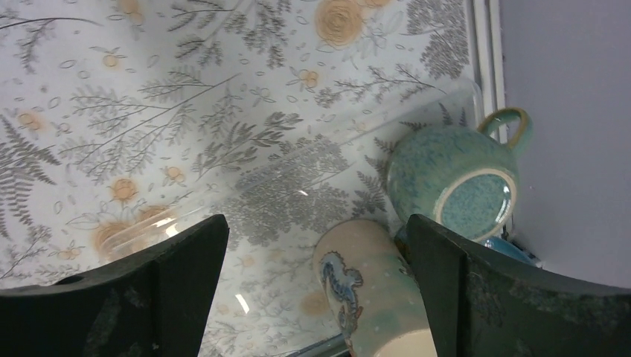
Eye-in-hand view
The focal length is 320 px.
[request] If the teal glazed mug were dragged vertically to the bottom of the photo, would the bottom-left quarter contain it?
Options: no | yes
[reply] no
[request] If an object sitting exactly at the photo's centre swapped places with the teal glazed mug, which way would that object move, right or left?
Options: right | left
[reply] right
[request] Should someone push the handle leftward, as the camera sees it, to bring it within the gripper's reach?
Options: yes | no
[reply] yes
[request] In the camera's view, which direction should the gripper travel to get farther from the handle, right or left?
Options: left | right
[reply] left
